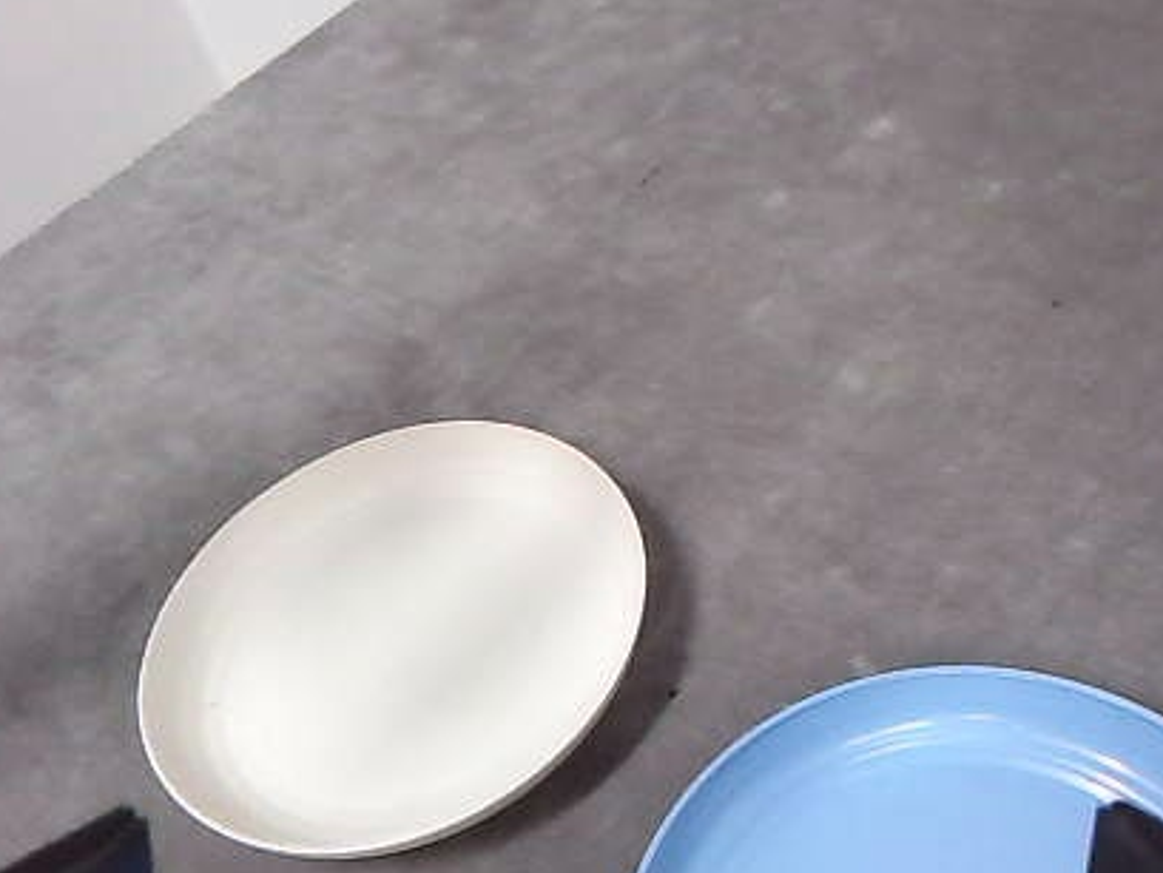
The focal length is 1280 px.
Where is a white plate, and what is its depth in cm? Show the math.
Position in the image: (399, 635)
Edge pixels: (171, 790), (618, 492)
Size in the image = sqrt((618 - 171)^2 + (790 - 492)^2) = 537 px
True size ≈ 19.5 cm
Distance = focal length * true size / size in the image = 1280 * 19.5 / 537 = 46.5 cm
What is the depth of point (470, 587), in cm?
50.6
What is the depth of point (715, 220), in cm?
62.7
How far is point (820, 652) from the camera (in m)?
0.454
